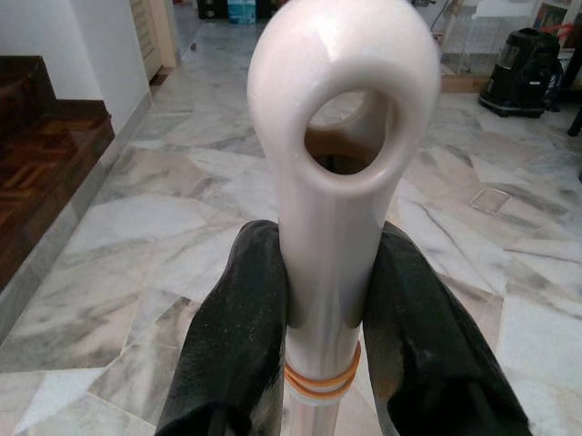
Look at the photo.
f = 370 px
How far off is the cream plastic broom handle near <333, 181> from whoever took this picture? 62 millimetres.
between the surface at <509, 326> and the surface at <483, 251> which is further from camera The surface at <483, 251>.
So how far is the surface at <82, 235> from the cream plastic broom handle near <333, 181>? 1348 millimetres.
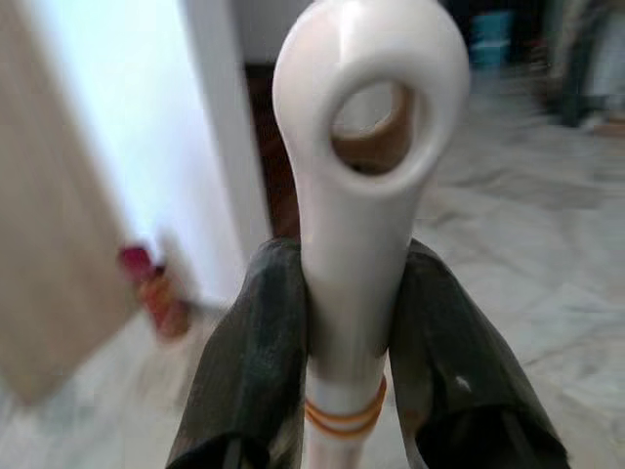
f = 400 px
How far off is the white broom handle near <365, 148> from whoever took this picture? 68 millimetres.
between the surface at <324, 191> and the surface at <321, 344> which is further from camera The surface at <321, 344>.
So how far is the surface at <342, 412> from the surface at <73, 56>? 1043 millimetres.
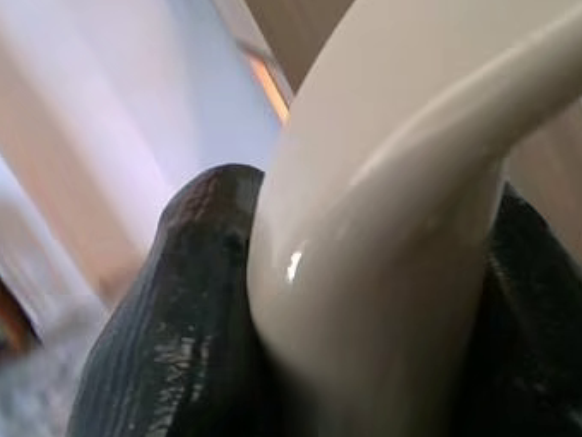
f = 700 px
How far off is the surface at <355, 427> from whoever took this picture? 68 millimetres.
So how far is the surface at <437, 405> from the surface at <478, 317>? 10 millimetres.
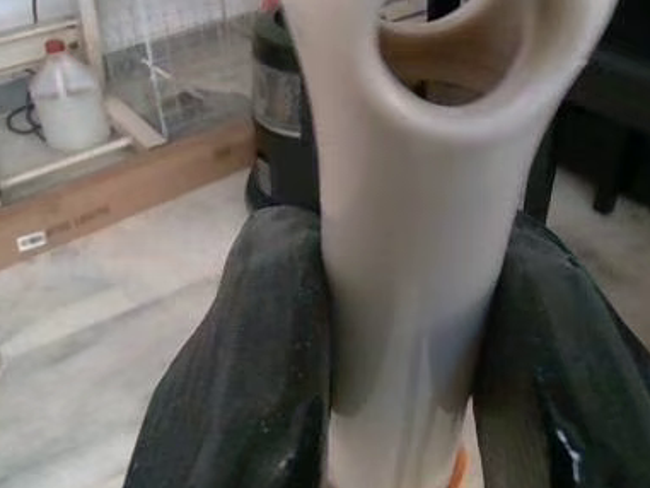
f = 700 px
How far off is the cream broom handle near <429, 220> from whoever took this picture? 67 millimetres.
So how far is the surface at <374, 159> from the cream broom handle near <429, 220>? 8 millimetres.
